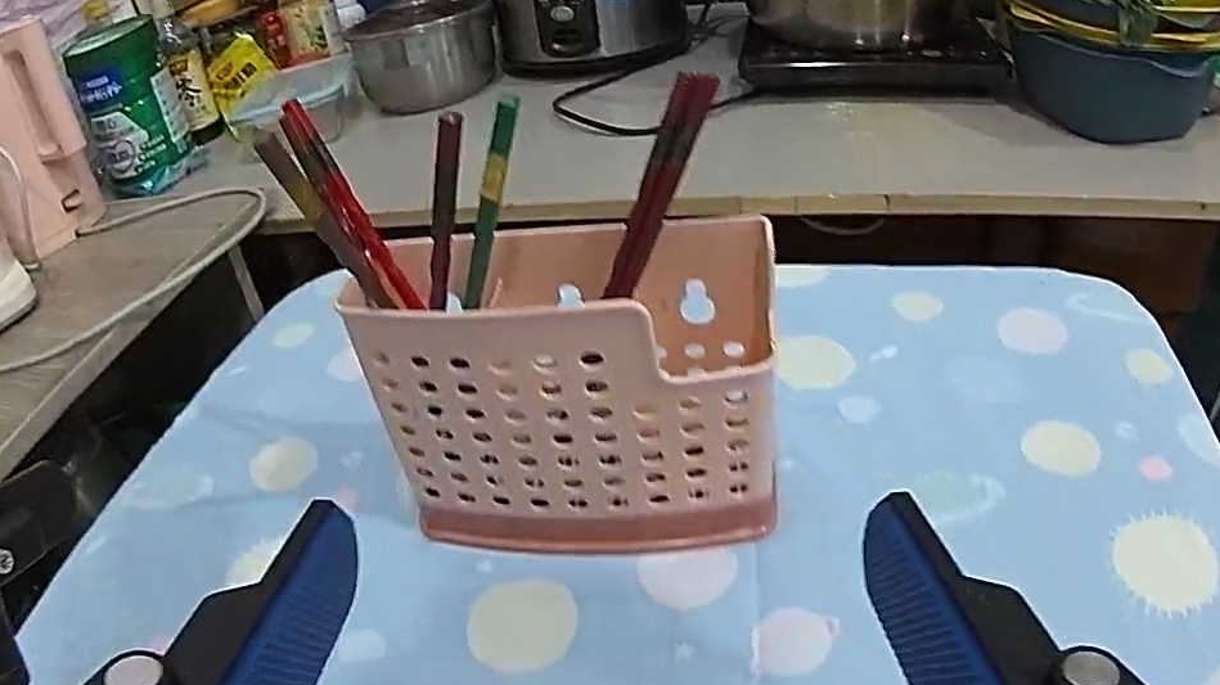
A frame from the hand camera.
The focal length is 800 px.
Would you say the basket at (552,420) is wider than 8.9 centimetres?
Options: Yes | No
Yes
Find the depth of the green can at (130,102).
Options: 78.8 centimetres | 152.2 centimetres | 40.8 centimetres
78.8 centimetres
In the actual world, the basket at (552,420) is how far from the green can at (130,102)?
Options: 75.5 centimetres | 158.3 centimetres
75.5 centimetres
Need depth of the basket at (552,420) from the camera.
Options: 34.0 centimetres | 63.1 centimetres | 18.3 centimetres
34.0 centimetres
